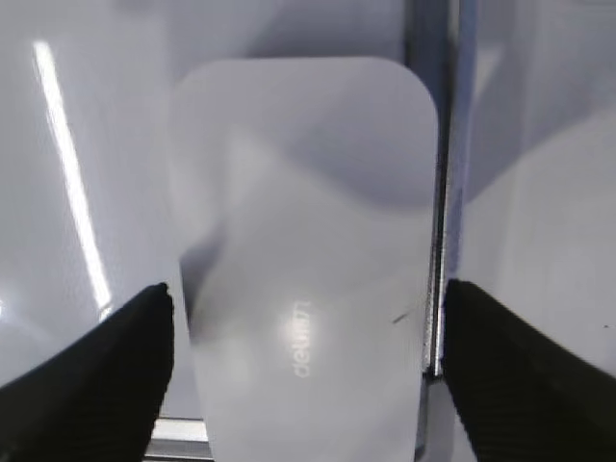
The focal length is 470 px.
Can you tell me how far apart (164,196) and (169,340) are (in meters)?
0.051

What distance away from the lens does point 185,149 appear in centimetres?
10.8

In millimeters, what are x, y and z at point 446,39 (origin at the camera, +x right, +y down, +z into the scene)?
(35, -45, 122)

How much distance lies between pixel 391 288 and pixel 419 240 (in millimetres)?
14

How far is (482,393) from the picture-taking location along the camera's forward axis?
9.7 cm

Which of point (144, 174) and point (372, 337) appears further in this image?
point (144, 174)

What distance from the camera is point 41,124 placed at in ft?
0.469

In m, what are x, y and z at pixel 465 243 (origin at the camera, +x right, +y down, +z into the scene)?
(0.050, 0.010, 0.152)

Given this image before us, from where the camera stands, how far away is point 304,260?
0.365 feet

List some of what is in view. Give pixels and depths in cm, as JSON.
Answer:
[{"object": "white glossy plastic eraser", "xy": [303, 260], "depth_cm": 11.1}, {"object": "large white dry-erase blackboard", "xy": [444, 192], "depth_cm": 13.1}]

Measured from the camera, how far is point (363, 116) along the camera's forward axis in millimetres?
101

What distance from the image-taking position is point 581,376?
0.255ft

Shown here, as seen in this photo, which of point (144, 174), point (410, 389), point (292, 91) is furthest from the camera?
point (144, 174)

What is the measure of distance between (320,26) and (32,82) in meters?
0.085

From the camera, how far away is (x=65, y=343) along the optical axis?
17.5 cm

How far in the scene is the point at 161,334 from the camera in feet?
0.353

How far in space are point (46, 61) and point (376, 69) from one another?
0.097m

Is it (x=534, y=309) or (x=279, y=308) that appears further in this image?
(x=534, y=309)
